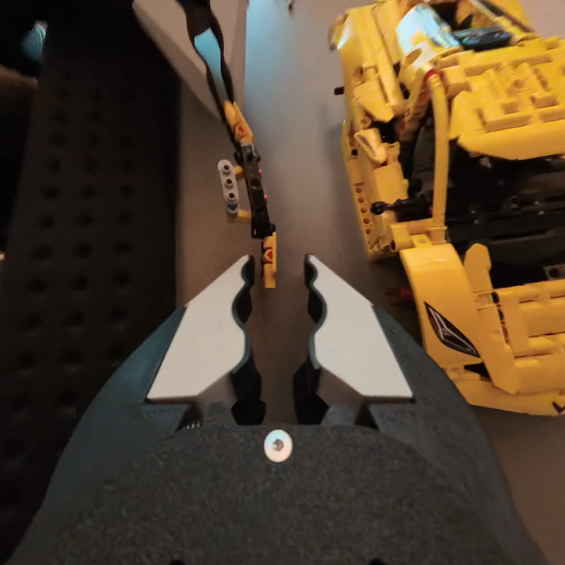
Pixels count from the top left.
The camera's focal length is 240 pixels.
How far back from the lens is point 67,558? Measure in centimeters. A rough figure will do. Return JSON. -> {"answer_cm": 4}
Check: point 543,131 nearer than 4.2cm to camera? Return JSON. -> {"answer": false}
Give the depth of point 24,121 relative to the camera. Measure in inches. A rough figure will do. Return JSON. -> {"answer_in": 8}
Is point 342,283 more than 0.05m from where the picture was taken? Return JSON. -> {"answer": true}
